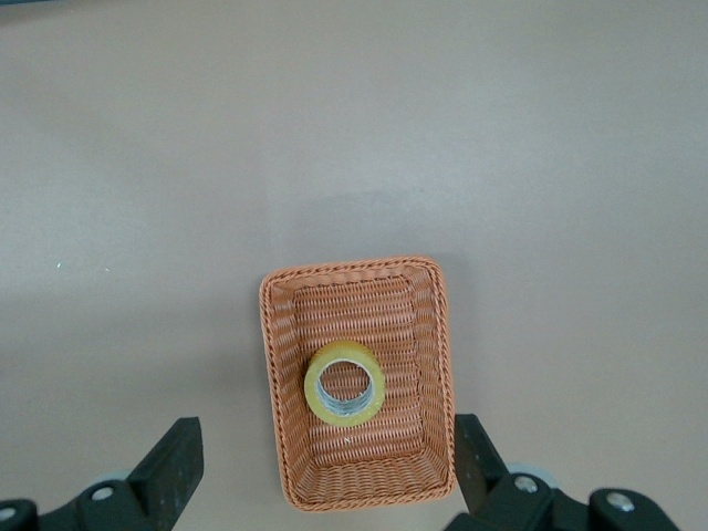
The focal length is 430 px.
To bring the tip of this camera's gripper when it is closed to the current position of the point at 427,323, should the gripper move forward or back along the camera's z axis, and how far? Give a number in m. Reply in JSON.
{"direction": "forward", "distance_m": 0.427}

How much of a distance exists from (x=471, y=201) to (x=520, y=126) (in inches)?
4.93

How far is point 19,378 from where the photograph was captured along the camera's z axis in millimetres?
634

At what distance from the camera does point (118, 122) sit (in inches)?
23.77

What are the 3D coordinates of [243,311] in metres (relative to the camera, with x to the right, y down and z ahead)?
(-0.165, 0.065, 0.626)

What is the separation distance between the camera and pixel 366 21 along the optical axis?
59.1cm

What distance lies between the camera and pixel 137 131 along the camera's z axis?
1.984 feet

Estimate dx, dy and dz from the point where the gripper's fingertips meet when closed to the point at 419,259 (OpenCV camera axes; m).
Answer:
(0.093, -0.070, 0.394)

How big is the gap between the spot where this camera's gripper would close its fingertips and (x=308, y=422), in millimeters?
505

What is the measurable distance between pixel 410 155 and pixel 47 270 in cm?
55.6

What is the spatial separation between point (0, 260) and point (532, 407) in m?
0.814

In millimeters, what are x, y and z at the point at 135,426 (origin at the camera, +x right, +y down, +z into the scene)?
(-332, 239, 638)

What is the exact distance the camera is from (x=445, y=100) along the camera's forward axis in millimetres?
599

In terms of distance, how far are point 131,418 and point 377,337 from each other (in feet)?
1.278

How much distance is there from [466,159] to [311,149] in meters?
0.220

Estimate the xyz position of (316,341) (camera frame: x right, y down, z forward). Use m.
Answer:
(-0.058, 0.108, 0.626)

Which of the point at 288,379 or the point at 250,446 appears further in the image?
the point at 250,446

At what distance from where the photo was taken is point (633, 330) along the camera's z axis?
624 mm

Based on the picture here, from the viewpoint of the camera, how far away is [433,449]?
623 millimetres

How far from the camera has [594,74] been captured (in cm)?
59.5

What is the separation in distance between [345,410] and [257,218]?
0.989ft

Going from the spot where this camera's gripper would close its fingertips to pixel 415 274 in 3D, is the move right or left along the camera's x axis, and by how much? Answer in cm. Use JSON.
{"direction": "right", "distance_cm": 9.2}

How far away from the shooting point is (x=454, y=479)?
1.937 feet
